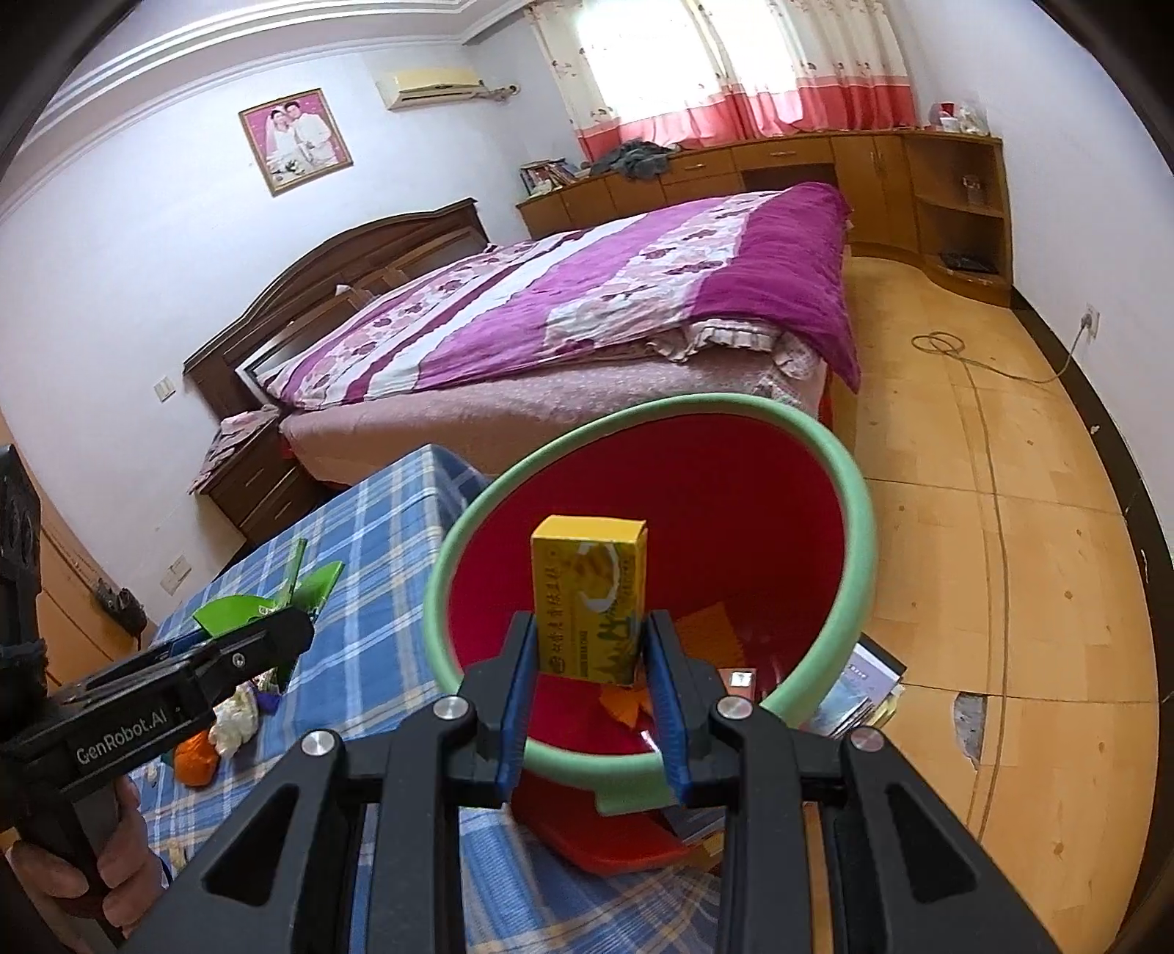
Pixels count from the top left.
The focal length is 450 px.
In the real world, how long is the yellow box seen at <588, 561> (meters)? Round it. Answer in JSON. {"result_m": 0.04}
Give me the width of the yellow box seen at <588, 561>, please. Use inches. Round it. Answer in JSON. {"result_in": 1}
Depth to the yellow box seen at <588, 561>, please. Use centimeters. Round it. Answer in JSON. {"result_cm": 11}
